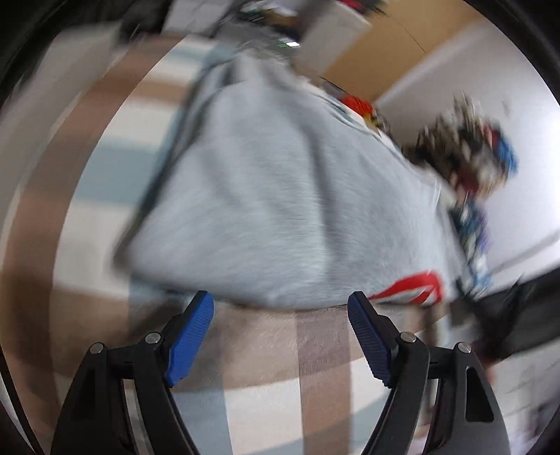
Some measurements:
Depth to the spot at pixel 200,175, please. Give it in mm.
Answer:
145 mm.
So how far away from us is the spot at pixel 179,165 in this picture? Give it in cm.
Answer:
14.1 cm.
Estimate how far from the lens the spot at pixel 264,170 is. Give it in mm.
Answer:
177 mm.
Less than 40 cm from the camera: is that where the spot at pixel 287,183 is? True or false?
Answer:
True.
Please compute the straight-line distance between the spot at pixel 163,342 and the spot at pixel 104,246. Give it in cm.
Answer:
9.8 cm.
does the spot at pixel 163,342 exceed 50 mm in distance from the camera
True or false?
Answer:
True.
